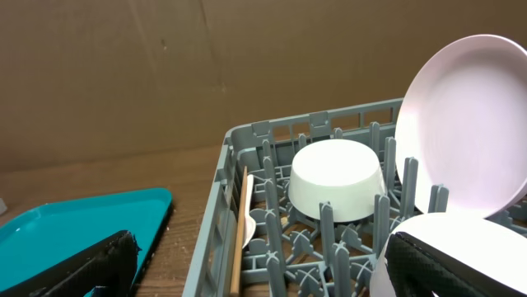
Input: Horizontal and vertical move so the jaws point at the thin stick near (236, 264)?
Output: Left: 0.025 metres and down: 0.146 metres
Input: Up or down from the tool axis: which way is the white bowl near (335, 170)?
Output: Down
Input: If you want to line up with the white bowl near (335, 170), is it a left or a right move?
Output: Right
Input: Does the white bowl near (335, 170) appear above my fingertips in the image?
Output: Yes
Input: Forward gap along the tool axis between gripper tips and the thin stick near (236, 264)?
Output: 0.122 metres
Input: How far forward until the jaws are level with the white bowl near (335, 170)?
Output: 0.184 metres
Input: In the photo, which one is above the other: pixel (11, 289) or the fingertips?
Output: The fingertips
